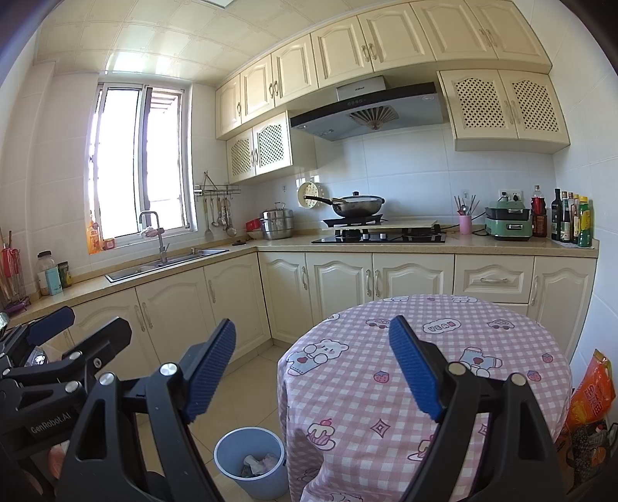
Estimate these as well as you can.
The spot at 234,423 has a depth from the camera of 38.0 in.
The photo places the spot at 365,87 at a depth of 43.8 in.
The distance between the lens and the spot at 137,290 is 36.3 in.
Looking through the camera, the spot at 148,139 is about 57.0 in away.
From the viewpoint of this photo, the spot at 451,350 is 14.6 in away.
